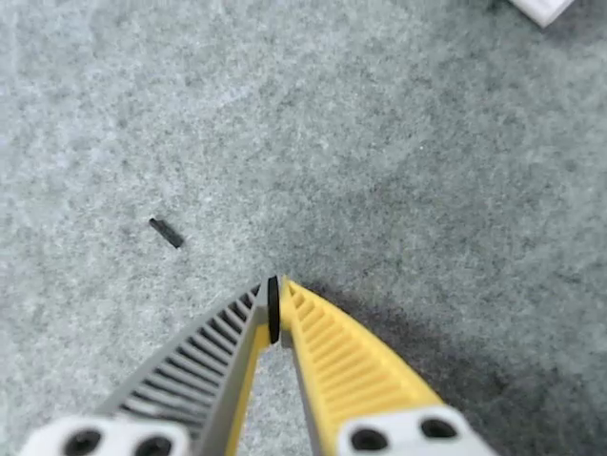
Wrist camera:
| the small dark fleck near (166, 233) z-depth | 0.142 m |
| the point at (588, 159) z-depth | 0.124 m |
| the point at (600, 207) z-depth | 0.123 m |
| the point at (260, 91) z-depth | 0.141 m |
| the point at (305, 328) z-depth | 0.109 m |
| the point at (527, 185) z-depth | 0.126 m |
